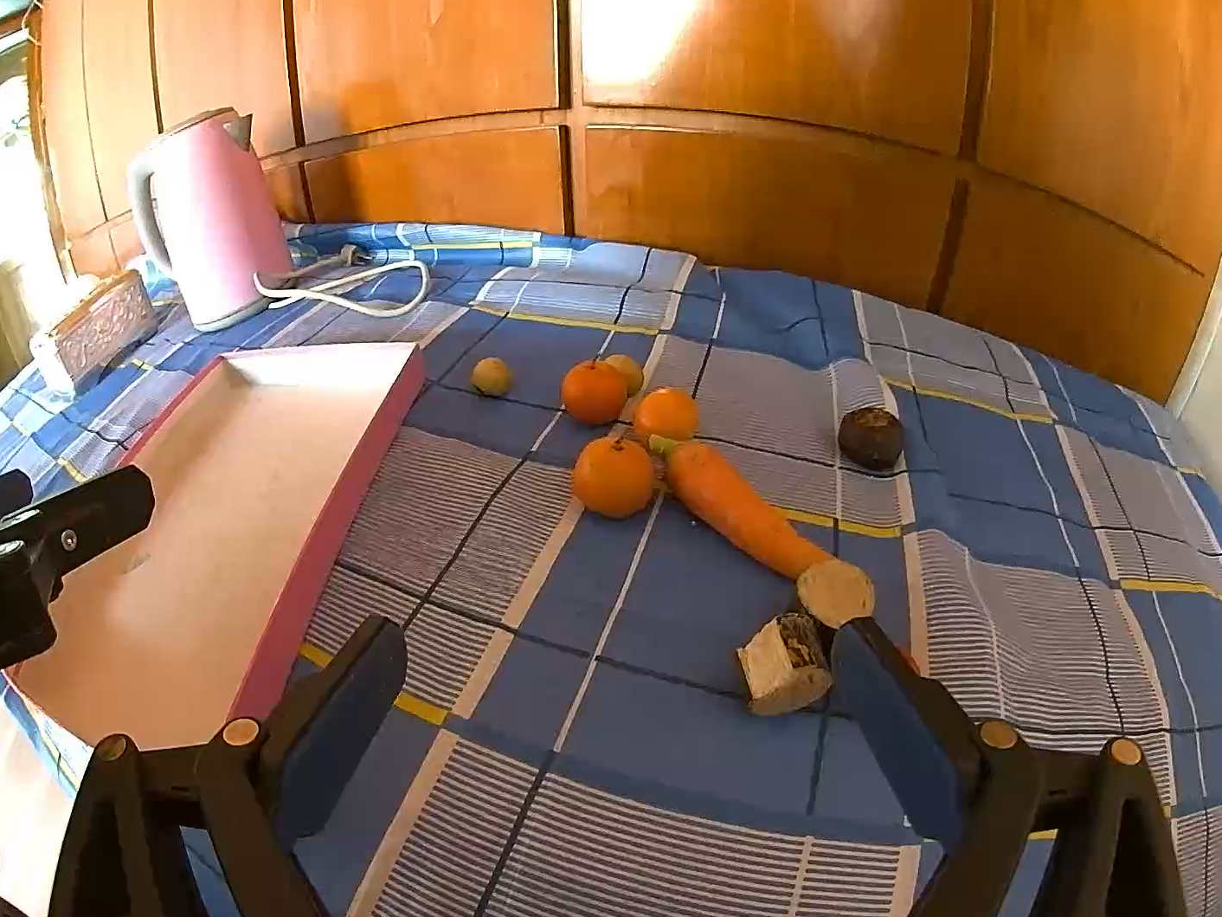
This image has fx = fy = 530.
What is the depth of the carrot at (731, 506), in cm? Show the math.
Actual size ~ 2.7 cm
Opposite edges: (712, 528), (751, 486)
Apparent size = sqrt((751 - 712)**2 + (528 - 486)**2) = 57 px
Distance from the camera = focal length * actual size / apparent size = 530 * 2.7 / 57 = 25.1 cm
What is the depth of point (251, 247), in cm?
44.0
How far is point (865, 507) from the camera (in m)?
0.267
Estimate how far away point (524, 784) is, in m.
0.159
